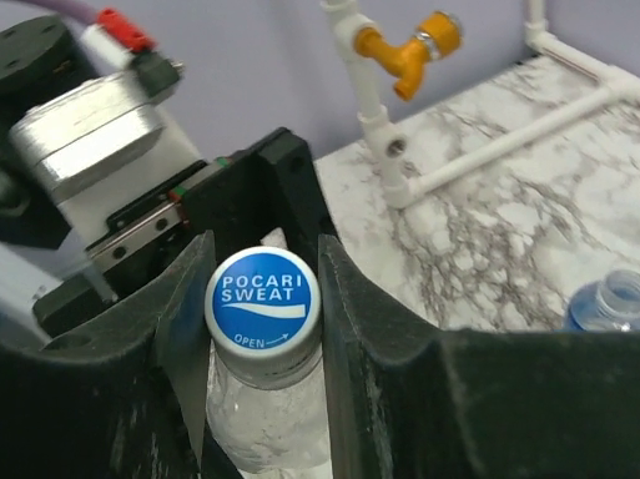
If the white cap seen at <263, 292> slid into the blue-labelled bottle seen at <615, 303>, which way would the blue-labelled bottle seen at <615, 303> get knocked from the camera's view, right or left?
right

If the blue-labelled bottle seen at <615, 303> were nudged slightly to the left in the image, would the gap between it and the white cap seen at <263, 292> in the photo shrink?
yes

To stretch a string straight from the camera to one object, which needs the shorter string, the white cap seen at <263, 292> or the blue-labelled bottle seen at <615, 303>?
the white cap

Suppose a lens blur is added that grows stronger with distance from the camera. Which of the white cap seen at <263, 292> or the blue-labelled bottle seen at <615, 303> would be less blurred?
the white cap

